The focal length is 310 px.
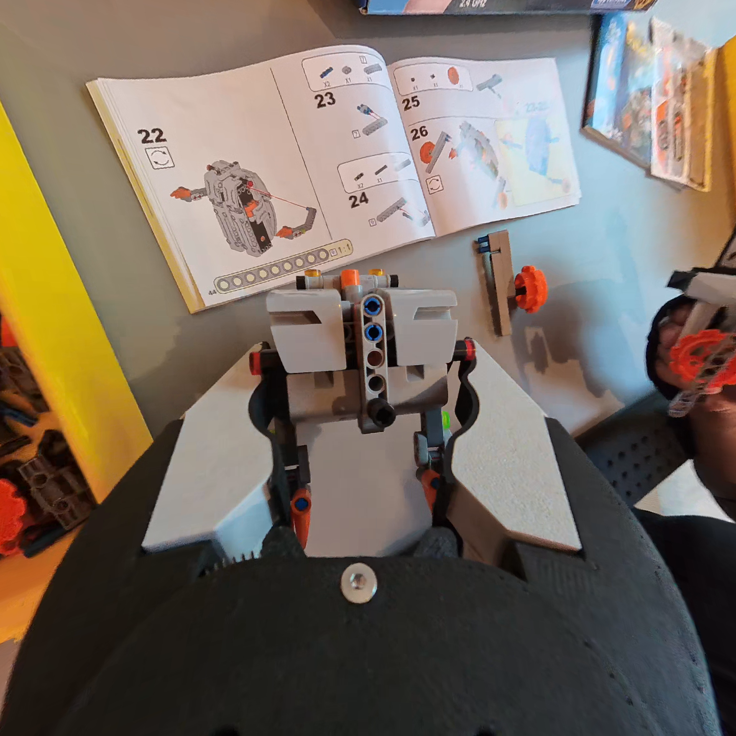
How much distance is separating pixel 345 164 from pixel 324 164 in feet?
0.045

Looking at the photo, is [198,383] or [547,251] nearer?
[198,383]

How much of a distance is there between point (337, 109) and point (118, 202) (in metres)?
0.141

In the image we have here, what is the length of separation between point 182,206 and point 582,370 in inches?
14.64

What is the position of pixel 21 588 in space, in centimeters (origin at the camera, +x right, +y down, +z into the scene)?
(-14.2, 9.0, 12.6)

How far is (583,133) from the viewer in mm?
307

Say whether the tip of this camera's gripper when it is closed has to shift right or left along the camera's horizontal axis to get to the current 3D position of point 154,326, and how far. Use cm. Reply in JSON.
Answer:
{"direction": "left", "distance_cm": 12.3}

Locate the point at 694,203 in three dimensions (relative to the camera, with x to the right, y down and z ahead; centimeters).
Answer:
(40.8, -20.5, 38.6)

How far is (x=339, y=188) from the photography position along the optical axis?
0.660 ft

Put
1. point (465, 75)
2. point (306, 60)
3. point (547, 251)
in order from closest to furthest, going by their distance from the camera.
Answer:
point (306, 60) → point (465, 75) → point (547, 251)

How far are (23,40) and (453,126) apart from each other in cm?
25.1

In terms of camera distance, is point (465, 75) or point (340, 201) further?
point (465, 75)

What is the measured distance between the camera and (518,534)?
61mm

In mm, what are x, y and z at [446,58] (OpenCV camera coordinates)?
(60, -236, 235)

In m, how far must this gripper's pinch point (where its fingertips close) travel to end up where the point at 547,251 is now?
0.243

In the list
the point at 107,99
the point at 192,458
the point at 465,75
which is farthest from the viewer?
the point at 465,75

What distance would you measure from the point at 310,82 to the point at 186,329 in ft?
0.556

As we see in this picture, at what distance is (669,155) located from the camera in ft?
1.173

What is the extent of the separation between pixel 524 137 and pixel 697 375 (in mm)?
235

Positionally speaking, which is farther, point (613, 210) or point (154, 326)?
point (613, 210)

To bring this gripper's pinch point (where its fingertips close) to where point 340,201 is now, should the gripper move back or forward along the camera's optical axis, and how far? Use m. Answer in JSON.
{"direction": "forward", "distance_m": 0.049}

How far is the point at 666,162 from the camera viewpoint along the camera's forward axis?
0.356 m

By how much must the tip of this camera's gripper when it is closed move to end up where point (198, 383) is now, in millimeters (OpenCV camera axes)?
(-103, 24, 35)

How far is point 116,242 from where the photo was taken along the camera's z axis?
17.0 centimetres

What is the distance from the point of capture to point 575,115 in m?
0.302

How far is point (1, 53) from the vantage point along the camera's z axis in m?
0.150

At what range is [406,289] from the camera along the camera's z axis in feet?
0.337
